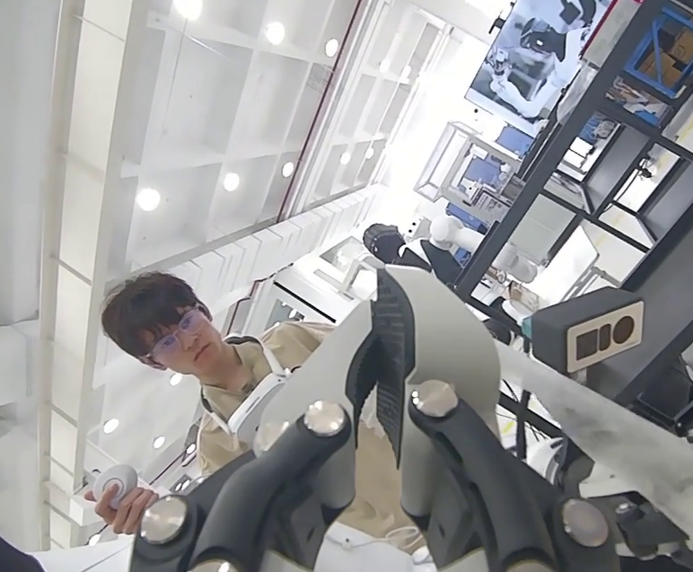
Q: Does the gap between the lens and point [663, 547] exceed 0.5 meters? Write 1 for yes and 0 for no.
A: 0
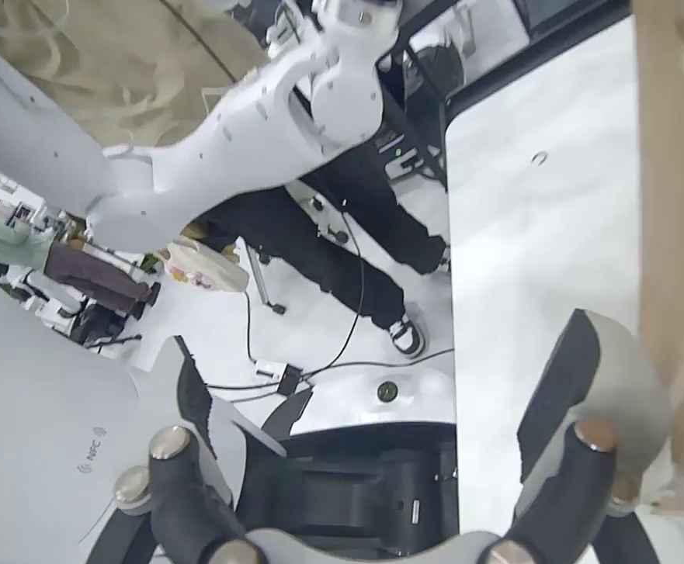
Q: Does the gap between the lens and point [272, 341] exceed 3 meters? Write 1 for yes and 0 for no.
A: 0
